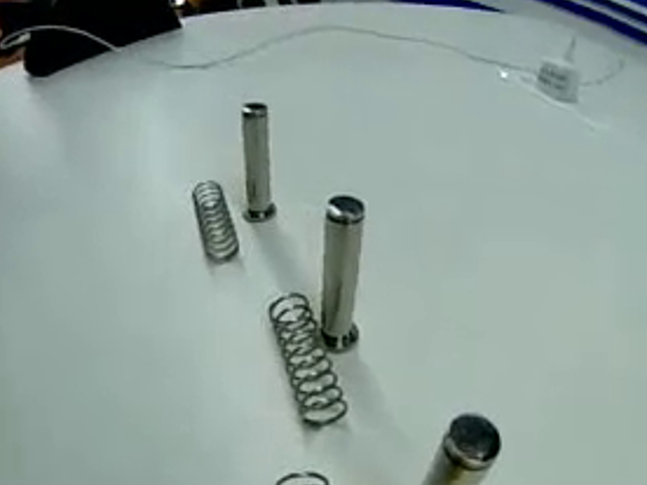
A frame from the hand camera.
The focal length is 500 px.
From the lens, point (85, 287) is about 8.1 inches away.
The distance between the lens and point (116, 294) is 7.9 inches.
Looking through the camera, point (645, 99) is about 22.6 inches away.
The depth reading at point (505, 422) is 6.0 inches.
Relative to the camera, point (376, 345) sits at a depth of 7.1 inches.
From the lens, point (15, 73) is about 23.3 inches away.
